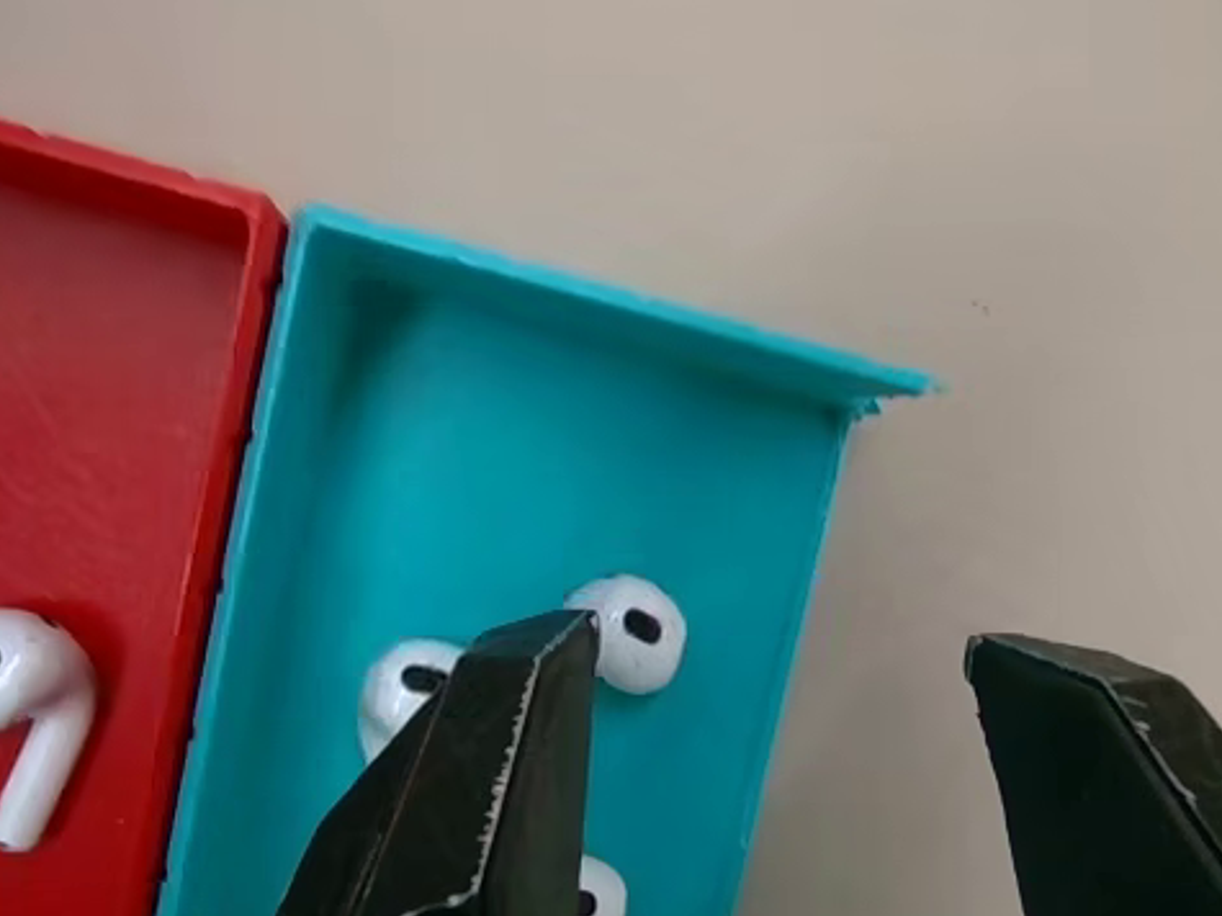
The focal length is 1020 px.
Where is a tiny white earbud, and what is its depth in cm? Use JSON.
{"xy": [639, 621], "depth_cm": 14.5}
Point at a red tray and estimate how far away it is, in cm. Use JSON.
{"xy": [91, 286], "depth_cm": 13.3}
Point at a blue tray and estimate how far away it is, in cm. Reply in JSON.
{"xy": [490, 433], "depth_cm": 14.6}
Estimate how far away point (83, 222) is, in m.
0.13
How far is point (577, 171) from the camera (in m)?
0.15
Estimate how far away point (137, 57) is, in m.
0.13
